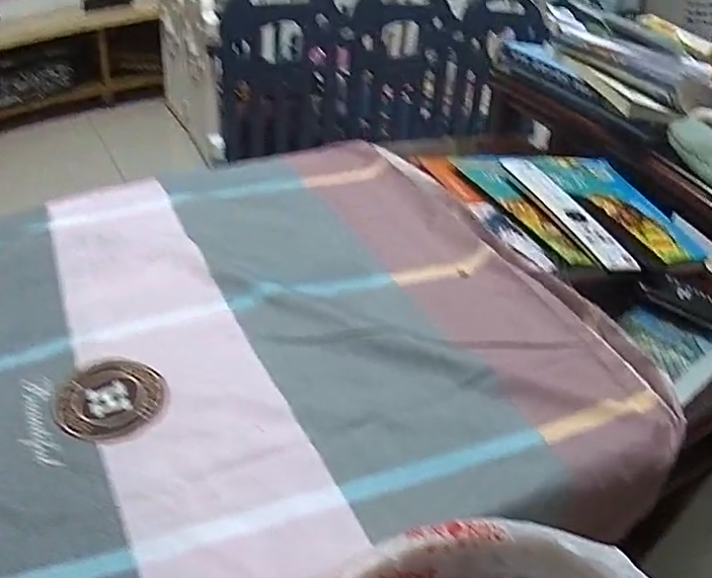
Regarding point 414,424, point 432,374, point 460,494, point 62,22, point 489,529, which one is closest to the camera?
point 489,529

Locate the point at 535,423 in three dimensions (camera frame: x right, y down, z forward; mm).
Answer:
(132, 92, 433)

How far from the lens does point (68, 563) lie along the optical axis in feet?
0.989

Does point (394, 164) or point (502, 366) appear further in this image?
point (394, 164)

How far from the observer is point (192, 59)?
179.7cm

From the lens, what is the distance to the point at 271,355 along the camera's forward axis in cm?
46.4

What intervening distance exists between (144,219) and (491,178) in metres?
0.387

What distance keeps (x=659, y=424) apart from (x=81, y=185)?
5.687 feet

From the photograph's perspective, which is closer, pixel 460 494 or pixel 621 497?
pixel 460 494

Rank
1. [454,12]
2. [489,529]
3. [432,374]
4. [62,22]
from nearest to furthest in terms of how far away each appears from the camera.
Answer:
[489,529]
[432,374]
[454,12]
[62,22]

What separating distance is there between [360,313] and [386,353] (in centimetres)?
5.3

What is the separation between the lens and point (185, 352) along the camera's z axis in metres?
0.458

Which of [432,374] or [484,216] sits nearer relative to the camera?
[432,374]

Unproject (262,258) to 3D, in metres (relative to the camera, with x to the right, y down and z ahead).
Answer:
(-0.085, -0.029, 0.573)

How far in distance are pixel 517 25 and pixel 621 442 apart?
1.825 meters

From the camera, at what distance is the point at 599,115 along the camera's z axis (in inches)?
32.03

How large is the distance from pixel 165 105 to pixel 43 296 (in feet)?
6.661

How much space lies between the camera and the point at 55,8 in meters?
2.306

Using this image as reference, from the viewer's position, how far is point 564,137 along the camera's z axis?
0.910 meters

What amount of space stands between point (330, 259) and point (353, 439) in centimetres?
22.0

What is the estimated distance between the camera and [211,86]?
1695 mm

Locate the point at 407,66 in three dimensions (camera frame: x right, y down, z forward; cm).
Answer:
(17.5, -69.6, 185.2)

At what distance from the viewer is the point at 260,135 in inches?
70.34
